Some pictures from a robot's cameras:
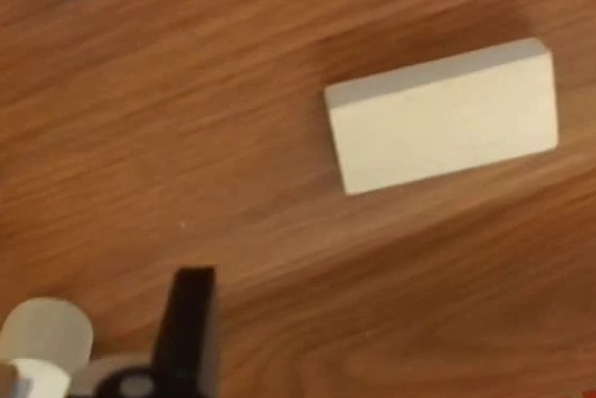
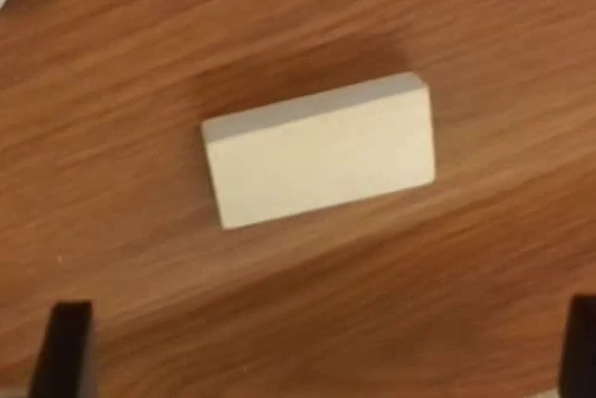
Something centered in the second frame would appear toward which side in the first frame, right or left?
right
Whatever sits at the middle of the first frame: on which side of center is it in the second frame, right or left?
left
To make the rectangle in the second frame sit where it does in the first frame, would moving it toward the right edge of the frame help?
yes
